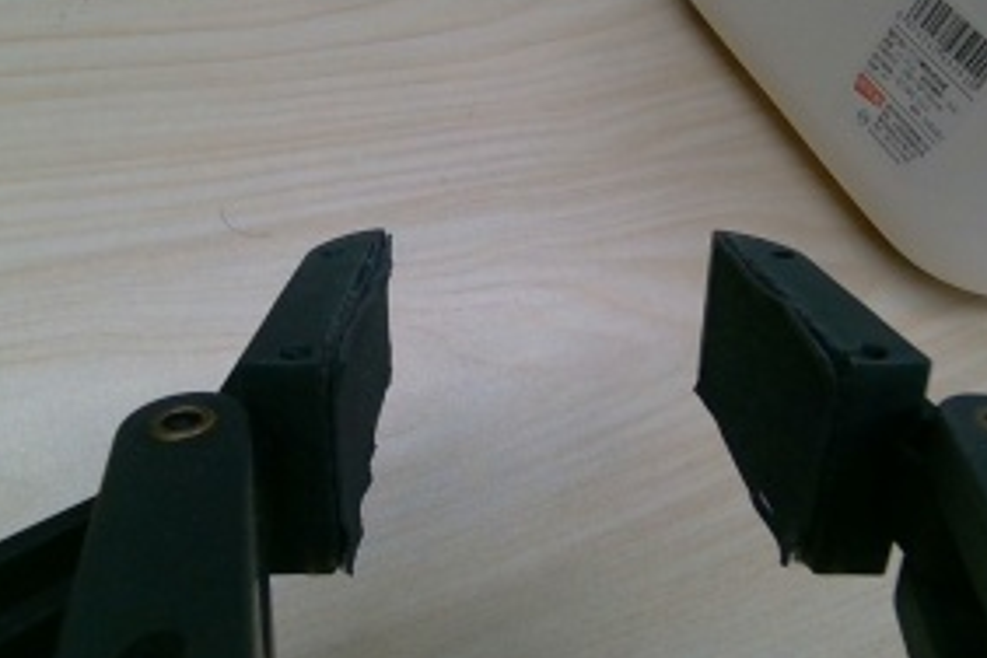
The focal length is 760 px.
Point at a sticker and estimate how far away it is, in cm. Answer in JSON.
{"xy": [925, 71], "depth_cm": 16.7}
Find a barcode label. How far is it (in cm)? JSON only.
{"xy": [974, 54], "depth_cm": 15.6}
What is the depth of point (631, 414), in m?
0.163
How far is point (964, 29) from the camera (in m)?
0.156
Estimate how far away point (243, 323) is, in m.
0.164
